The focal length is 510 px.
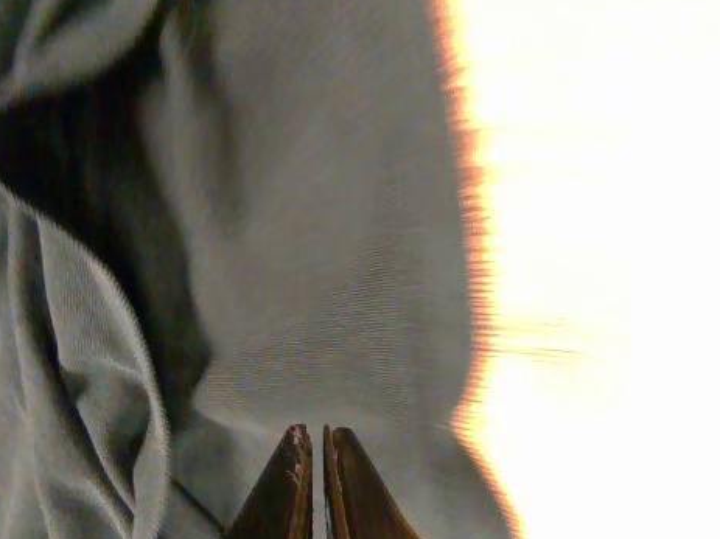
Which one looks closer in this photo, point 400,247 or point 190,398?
point 400,247

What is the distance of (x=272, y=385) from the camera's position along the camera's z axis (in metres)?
0.16

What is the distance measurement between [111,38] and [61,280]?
0.270 ft

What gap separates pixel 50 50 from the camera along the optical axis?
5.60 inches

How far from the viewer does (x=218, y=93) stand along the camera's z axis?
137mm

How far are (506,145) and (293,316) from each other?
7.5 centimetres

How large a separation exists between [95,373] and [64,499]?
0.234 ft

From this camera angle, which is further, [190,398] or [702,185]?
[190,398]

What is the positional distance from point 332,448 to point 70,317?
13.2 centimetres

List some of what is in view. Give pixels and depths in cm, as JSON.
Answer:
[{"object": "cloth", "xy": [300, 219], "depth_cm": 14.1}]

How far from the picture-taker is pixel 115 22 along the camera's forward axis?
5.28 inches

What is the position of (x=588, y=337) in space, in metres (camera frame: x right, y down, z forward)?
(0.056, 0.017, 0.127)

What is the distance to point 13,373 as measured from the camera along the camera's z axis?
0.20 meters

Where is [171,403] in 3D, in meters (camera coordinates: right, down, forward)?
(-0.067, 0.047, 0.175)

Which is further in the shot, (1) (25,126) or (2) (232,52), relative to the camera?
(1) (25,126)

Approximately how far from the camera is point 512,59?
115mm

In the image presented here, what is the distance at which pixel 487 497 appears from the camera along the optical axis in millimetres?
150

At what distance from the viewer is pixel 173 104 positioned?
14.1 centimetres
